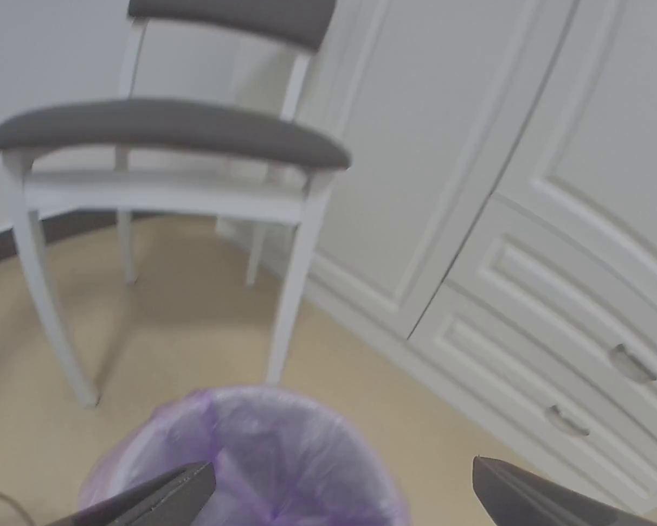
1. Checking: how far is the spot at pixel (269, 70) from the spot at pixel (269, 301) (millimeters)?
623 millimeters
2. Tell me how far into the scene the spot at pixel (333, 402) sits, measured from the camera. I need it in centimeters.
52.5 centimeters
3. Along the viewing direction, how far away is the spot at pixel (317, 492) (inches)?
8.6 inches
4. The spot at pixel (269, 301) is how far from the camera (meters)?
0.754 meters
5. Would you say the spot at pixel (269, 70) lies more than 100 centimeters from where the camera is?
no
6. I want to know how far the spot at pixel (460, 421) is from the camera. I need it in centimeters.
54.5 centimeters
